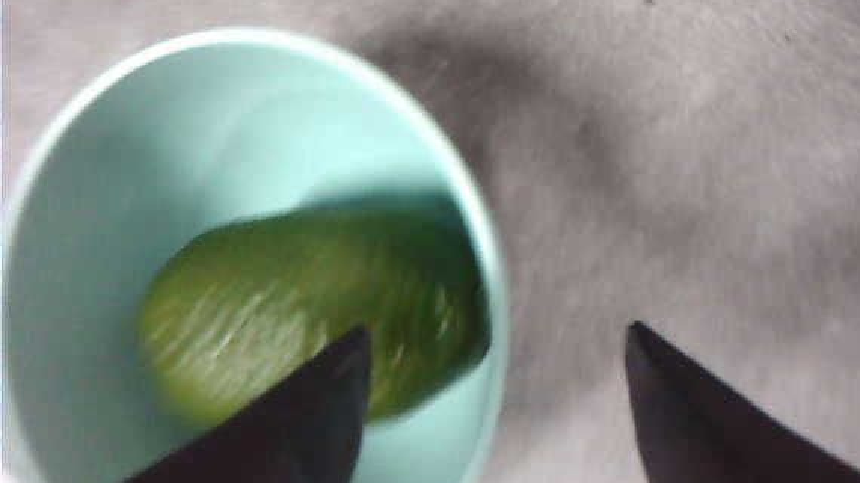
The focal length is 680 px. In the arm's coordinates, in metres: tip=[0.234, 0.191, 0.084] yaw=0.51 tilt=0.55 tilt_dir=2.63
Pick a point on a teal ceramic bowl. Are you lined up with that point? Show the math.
Teal ceramic bowl: pixel (219, 126)
Where the gripper would land: (505, 344)
Error right in the image ≈ -0.079 m
Error up in the image ≈ 0.047 m
Image right, in the arm's axes = (cos(yaw), sin(yaw)) = (cos(0.51), sin(0.51)) = (0.873, 0.488)
Image up, in the arm's axes = (-sin(yaw), cos(yaw)) = (-0.488, 0.873)
Move = error right · image right + error up · image up = -0.079 · (0.873, 0.488) + 0.047 · (-0.488, 0.873) = (-0.092, 0.002) m
Goal = tip + move = (0.234, 0.191) + (-0.092, 0.002) = (0.142, 0.193) m
Distance to move = √((-0.092)² + 0.002²) = 0.092 m
Lined up (within 0.02 m)? 0.092 ≥ 0.02, so no
